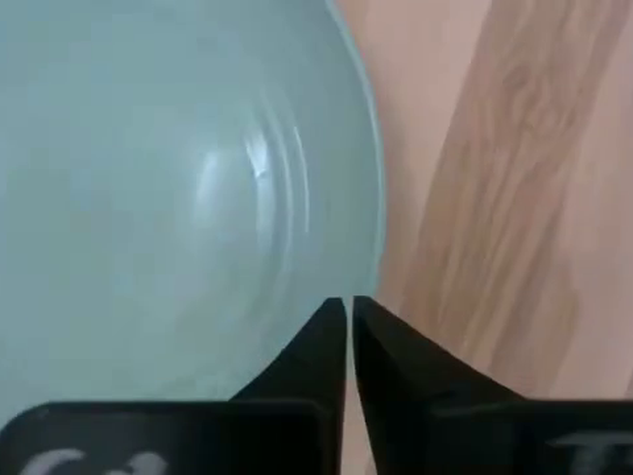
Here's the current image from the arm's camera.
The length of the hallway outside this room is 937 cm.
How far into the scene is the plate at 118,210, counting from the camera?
17.2 cm.
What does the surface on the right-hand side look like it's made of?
Wood, or a wood-look material
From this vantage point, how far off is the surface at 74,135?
17.2 cm.
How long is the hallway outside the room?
937 cm
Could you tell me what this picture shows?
A close view from above of a pale, glossy plate or shallow dish on a wood-grain surface, with dark gripper fingers at the bottom edge.
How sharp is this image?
It is rather soft and blurry, with little fine detail.
